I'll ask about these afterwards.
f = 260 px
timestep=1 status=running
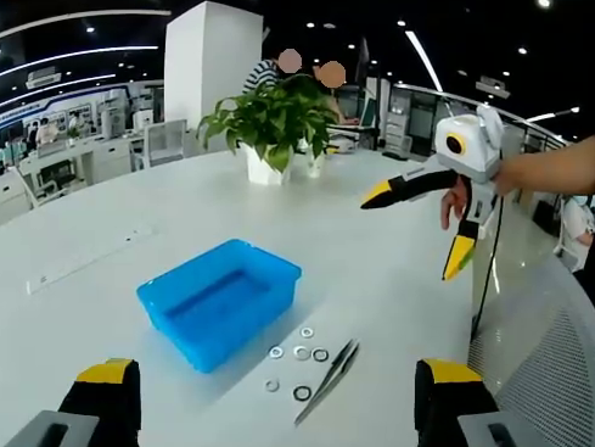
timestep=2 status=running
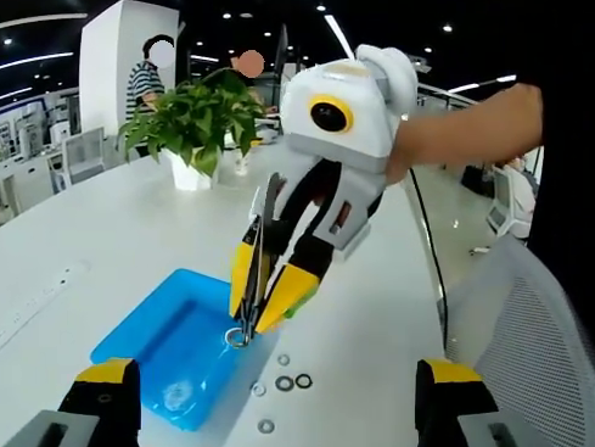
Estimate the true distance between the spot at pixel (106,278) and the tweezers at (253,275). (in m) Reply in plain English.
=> The straight-line distance between the spot at pixel (106,278) and the tweezers at (253,275) is 0.33 metres.
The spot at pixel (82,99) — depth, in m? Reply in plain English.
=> Measured from the camera, the spot at pixel (82,99) is 2.23 metres away.
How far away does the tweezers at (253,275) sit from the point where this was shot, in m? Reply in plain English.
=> The camera is separated from the tweezers at (253,275) by 0.16 metres.
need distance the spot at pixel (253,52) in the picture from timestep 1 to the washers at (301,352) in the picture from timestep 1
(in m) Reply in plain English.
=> The washers at (301,352) in the picture from timestep 1 lies at a distance from the spot at pixel (253,52) in the picture from timestep 1 of about 3.80 metres.
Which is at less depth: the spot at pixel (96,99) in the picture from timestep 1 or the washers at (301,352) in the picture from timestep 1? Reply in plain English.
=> Of the spot at pixel (96,99) in the picture from timestep 1 and the washers at (301,352) in the picture from timestep 1, the shallower in depth is the washers at (301,352) in the picture from timestep 1.
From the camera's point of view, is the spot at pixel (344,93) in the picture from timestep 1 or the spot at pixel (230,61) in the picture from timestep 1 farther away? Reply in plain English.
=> Measured from the camera, the farther of the spot at pixel (230,61) in the picture from timestep 1 and the spot at pixel (344,93) in the picture from timestep 1 is the spot at pixel (344,93) in the picture from timestep 1.
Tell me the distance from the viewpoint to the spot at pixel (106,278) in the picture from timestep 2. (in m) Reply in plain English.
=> The estimated depth of the spot at pixel (106,278) in the picture from timestep 2 from the camera is 0.33 metres.
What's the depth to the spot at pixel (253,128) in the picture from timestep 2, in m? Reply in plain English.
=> Measured from the camera, the spot at pixel (253,128) in the picture from timestep 2 is 0.61 metres away.
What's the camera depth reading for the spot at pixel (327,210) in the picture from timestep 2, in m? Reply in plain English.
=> The camera sees the spot at pixel (327,210) in the picture from timestep 2 at a depth of 0.17 metres.
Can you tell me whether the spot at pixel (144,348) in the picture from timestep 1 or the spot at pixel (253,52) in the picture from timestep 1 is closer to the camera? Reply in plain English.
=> Measured from the camera, the closer of the spot at pixel (144,348) in the picture from timestep 1 and the spot at pixel (253,52) in the picture from timestep 1 is the spot at pixel (144,348) in the picture from timestep 1.
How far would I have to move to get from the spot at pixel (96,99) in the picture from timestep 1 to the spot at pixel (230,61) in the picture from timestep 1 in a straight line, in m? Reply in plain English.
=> The real-world distance between the spot at pixel (96,99) in the picture from timestep 1 and the spot at pixel (230,61) in the picture from timestep 1 is approximately 3.48 metres.
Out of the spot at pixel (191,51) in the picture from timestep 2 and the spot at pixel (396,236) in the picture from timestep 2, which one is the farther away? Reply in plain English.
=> Depth comparison of the spot at pixel (191,51) in the picture from timestep 2 and the spot at pixel (396,236) in the picture from timestep 2: the farther is the spot at pixel (191,51) in the picture from timestep 2.
